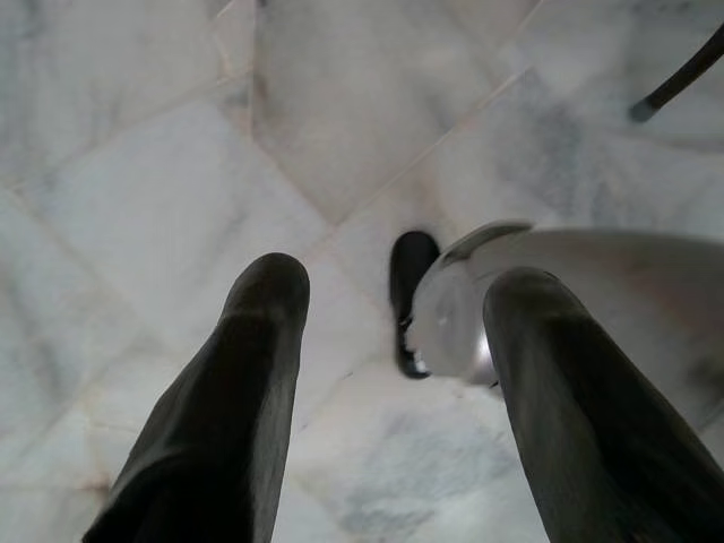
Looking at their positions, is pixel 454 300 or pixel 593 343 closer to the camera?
pixel 593 343

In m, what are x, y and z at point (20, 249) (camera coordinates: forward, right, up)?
(0.635, -0.475, 0.028)

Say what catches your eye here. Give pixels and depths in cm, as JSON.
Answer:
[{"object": "marble floor", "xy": [137, 158], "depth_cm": 61.9}]

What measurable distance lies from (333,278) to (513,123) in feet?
1.023

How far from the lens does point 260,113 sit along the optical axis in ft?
1.996

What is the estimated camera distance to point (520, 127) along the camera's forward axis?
23.61 inches

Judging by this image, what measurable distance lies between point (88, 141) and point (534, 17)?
2.008 ft

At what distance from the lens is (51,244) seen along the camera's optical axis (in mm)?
632

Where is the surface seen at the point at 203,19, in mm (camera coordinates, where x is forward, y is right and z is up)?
(604, -212, 329)

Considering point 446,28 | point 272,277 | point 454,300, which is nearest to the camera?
point 272,277

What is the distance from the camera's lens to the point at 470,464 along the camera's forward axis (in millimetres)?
629

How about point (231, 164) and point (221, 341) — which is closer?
point (221, 341)

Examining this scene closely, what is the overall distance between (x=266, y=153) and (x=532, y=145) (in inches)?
13.78

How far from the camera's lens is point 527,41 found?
59.1cm

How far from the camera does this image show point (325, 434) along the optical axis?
63.3cm

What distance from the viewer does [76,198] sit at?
0.626m

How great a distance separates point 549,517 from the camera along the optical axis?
0.245 feet

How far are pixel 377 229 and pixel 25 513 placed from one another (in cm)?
64.9
